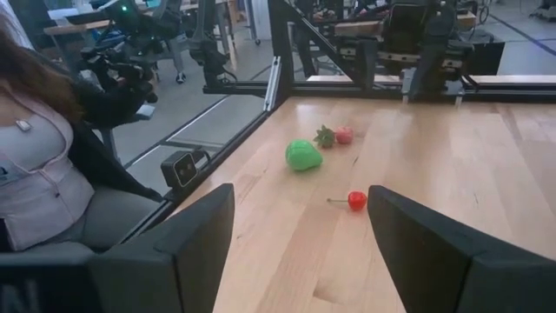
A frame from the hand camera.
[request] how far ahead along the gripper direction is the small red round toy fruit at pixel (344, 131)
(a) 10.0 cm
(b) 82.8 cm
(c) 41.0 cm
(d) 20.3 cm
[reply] (c) 41.0 cm
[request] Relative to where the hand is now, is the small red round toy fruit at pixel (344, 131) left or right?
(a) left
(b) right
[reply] (b) right
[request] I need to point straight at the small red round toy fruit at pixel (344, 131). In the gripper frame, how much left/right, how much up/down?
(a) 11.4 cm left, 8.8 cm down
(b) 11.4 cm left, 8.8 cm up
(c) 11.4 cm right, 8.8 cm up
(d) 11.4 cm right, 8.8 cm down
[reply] (d) 11.4 cm right, 8.8 cm down
